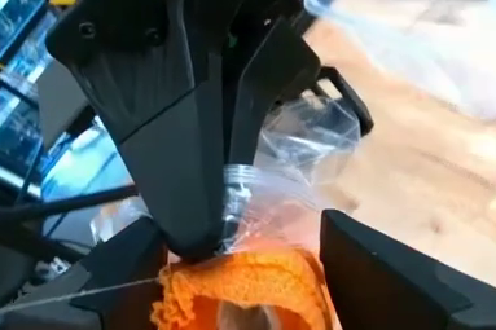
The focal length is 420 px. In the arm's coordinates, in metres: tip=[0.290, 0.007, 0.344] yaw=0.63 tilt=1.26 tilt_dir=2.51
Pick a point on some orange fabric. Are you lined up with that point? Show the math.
Orange fabric: pixel (273, 277)
Going straight down, the gripper lands at: (248, 226)
Gap right in the picture ≈ 0.006 m
Gap up in the picture ≈ -0.017 m
Picture right, in the arm's axes = (cos(yaw), sin(yaw)) = (cos(0.63), sin(0.63)) = (0.808, 0.589)
Picture up, in the arm's axes = (-sin(yaw), cos(yaw)) = (-0.589, 0.808)
Move = gap right × picture right + gap up × picture up = 0.006 × (0.808, 0.589) + (-0.017) × (-0.589, 0.808) = (0.015, -0.010) m
Target = tip + move = (0.290, 0.007) + (0.015, -0.010) = (0.305, -0.003) m
Length of the move = √(0.015² + (-0.010)²) = 0.018 m
Lined up (within 0.02 m)? 0.018 < 0.02, so yes
